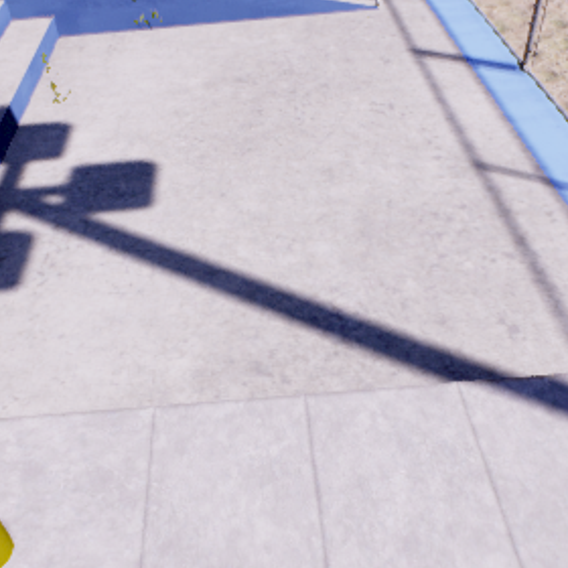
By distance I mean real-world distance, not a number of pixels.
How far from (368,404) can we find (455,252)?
5.16ft

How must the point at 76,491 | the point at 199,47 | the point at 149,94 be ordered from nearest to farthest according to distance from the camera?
the point at 76,491
the point at 149,94
the point at 199,47

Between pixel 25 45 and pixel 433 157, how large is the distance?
4.72m

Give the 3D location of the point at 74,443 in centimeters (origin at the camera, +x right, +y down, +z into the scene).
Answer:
(-110, 84, 330)

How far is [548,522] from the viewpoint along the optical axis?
9.48 ft

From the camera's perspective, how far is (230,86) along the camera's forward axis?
22.1ft

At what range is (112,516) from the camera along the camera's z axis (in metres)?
2.97

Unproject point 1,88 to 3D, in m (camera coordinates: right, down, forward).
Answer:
(-2.80, -1.91, 6.42)

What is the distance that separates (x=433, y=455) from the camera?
125 inches

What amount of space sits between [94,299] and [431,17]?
564 centimetres

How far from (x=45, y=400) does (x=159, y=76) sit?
4.43m

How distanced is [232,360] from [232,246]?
1.12 metres

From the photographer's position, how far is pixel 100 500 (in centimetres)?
304

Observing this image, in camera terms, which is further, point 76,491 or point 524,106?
point 524,106

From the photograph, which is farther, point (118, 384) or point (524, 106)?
point (524, 106)

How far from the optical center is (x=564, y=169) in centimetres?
528

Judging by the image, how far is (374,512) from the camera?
295 cm

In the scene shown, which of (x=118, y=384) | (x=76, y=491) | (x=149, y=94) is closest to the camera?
(x=76, y=491)

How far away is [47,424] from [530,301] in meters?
2.98

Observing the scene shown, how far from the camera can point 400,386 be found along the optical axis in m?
3.52

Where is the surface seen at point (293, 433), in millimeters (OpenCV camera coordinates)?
(41, 778, 3307)

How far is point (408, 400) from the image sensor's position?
3.44 metres

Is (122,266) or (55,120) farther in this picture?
(55,120)
